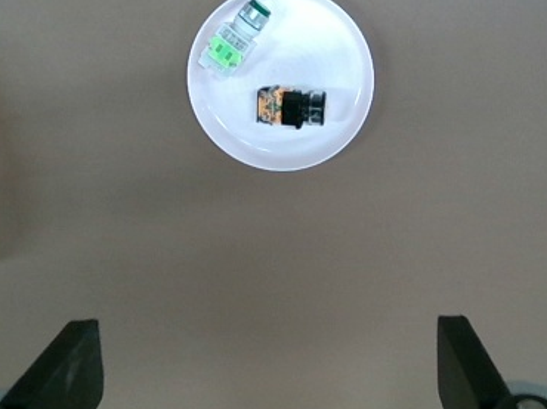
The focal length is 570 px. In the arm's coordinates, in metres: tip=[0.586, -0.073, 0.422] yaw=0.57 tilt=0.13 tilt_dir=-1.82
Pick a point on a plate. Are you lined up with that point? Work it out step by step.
Plate: pixel (340, 50)
Spot straight below the gripper: (330, 95)
Gap right in the picture ≈ 0.011 m
Gap up in the picture ≈ 0.044 m
Picture right, in the arm's axes = (cos(yaw), sin(yaw)) = (cos(0.57), sin(0.57)) = (0.842, 0.540)
Picture up, in the arm's axes = (-sin(yaw), cos(yaw)) = (-0.540, 0.842)
Move = gap right × picture right + gap up × picture up = 0.011 × (0.842, 0.540) + 0.044 × (-0.540, 0.842) = (-0.014, 0.043) m
Target = tip + move = (0.586, -0.073) + (-0.014, 0.043) = (0.572, -0.030) m
Distance to move = √((-0.014)² + 0.043²) = 0.045 m
Lined up (within 0.02 m)? 0.045 ≥ 0.02, so no
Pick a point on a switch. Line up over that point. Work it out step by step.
Switch: pixel (291, 105)
Spot straight below the gripper: (330, 95)
Gap right in the picture ≈ -0.036 m
Gap up in the picture ≈ -0.006 m
Picture right, in the arm's axes = (cos(yaw), sin(yaw)) = (cos(0.57), sin(0.57)) = (0.842, 0.540)
Picture up, in the arm's axes = (-sin(yaw), cos(yaw)) = (-0.540, 0.842)
Move = gap right × picture right + gap up × picture up = -0.036 × (0.842, 0.540) + (-0.006) × (-0.540, 0.842) = (-0.027, -0.024) m
Target = tip + move = (0.586, -0.073) + (-0.027, -0.024) = (0.559, -0.097) m
Distance to move = √((-0.027)² + (-0.024)²) = 0.036 m
Lined up before the move (within 0.02 m)? 0.036 ≥ 0.02, so no
